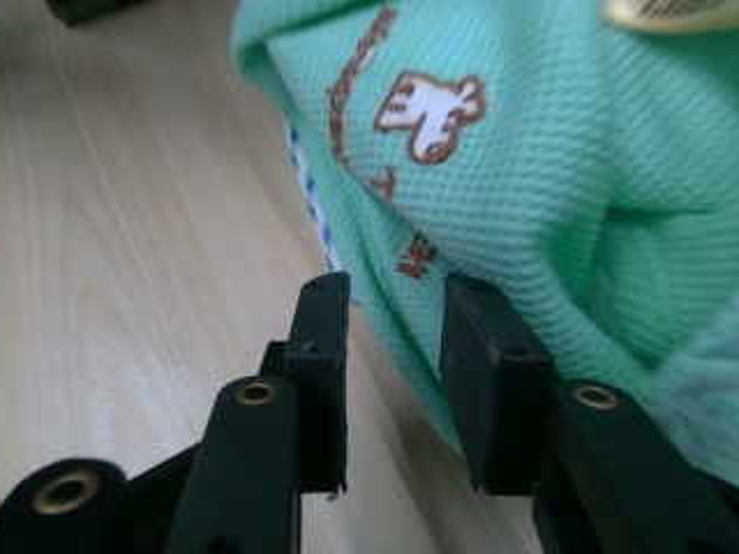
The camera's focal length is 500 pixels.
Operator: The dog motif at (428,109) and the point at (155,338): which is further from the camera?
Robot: The point at (155,338)
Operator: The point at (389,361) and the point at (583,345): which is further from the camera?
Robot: The point at (389,361)
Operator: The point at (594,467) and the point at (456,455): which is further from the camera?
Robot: The point at (456,455)
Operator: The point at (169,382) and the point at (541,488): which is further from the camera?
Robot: The point at (169,382)
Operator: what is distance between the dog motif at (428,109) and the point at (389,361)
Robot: About 64 mm
